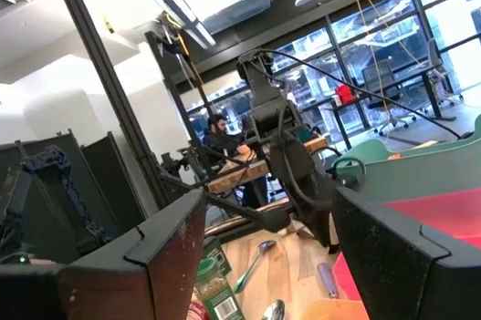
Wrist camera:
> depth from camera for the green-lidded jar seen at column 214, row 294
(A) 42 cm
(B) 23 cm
A
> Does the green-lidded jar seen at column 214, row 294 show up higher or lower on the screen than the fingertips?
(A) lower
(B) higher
A
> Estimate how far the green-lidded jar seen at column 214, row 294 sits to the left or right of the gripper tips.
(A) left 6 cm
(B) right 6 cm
A
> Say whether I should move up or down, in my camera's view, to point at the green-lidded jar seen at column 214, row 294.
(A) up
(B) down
B
